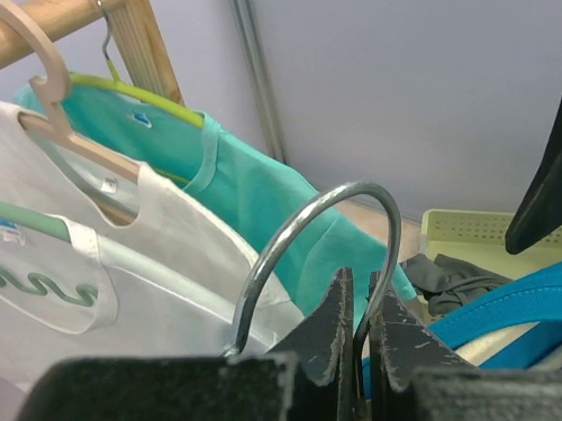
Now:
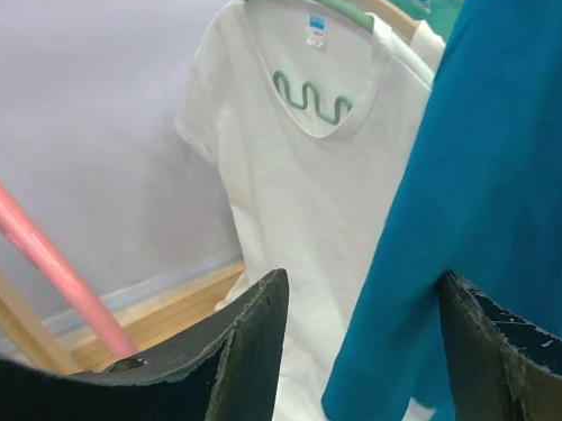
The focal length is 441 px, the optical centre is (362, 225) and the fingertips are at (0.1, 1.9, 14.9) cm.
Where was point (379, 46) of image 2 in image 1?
[90, 259]
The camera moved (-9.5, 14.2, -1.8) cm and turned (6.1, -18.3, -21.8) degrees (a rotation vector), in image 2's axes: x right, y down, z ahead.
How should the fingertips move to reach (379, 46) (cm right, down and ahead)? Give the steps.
Match in image 1: (90, 259)
Lens distortion: small
Corrected for the turn = (90, 259) rotated by (-6.1, 18.3, 21.8) degrees = (252, 232)
Parallax in y = 232 - 46 = 186 px
Pixels from centre = 232 - 225 = 7 px
Depth = (focal length * move down - pixels from centre * move ahead) / parallax = (441 * 14.2 - 7 * (-1.8)) / 186 = (6262.2 - (-12.6)) / 186 = 6274.8 / 186 = 33.7 cm
Right of the camera = (x - centre x) * depth / focal length = (379 - 362) * 33.7 / 441 = 1.3 cm
Down from the camera = (y - centre y) * depth / focal length = (46 - 225) * 33.7 / 441 = -13.7 cm
From the fingertips = (right, down, depth) - fingertips = (1.3, -13.7, 33.7) - (0.1, 1.9, 14.9) = (1.2, -15.6, 18.8) cm
Between the fingers? no
